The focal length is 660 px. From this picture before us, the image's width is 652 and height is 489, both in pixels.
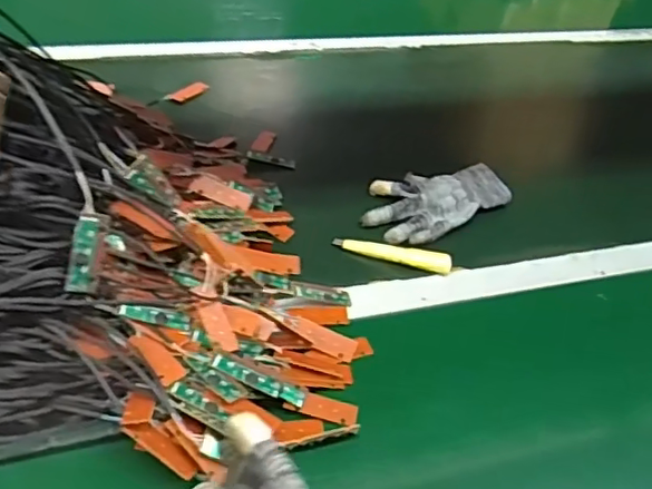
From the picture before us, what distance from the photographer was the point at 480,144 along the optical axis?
6.213 ft

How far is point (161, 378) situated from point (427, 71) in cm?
75.6

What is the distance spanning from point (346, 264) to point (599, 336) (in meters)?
0.270

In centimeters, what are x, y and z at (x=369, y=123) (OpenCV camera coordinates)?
(7.8, -20.7, 113.4)

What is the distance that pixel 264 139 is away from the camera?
2.763ft

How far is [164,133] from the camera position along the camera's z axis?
0.703 metres

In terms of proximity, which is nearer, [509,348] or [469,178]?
[509,348]

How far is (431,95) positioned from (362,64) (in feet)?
0.441

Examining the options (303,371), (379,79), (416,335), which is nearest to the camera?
(303,371)

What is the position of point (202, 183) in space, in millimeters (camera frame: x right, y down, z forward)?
(-123, -62, 695)

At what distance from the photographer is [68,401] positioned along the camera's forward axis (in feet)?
1.692

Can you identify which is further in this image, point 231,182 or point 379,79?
point 379,79

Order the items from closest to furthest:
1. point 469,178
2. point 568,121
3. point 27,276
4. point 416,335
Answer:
point 27,276
point 416,335
point 469,178
point 568,121

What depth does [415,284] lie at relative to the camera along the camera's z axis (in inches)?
26.18

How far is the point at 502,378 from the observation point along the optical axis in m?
0.632

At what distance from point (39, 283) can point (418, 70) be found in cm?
75.4

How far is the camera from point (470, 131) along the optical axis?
6.225 ft

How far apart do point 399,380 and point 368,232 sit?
17.0 centimetres

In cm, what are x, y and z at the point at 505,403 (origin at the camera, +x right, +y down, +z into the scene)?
(17.6, 15.6, 63.1)

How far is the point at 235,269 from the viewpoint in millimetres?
590

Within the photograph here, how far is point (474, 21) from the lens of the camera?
6.134 feet

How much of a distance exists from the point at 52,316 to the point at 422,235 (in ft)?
1.179

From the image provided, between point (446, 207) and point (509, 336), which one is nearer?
point (509, 336)
